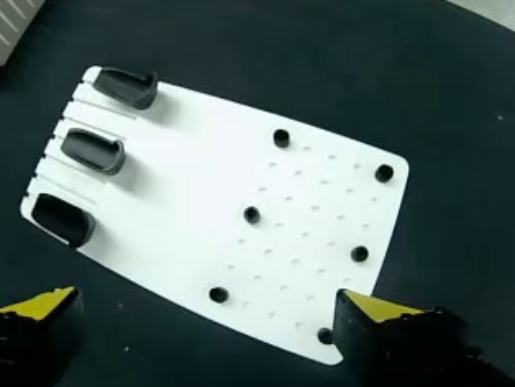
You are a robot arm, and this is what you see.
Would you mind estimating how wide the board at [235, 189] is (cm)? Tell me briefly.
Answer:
Just about 16.0 centimeters.
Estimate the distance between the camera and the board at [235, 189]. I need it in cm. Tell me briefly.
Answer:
Around 25.2 centimeters.
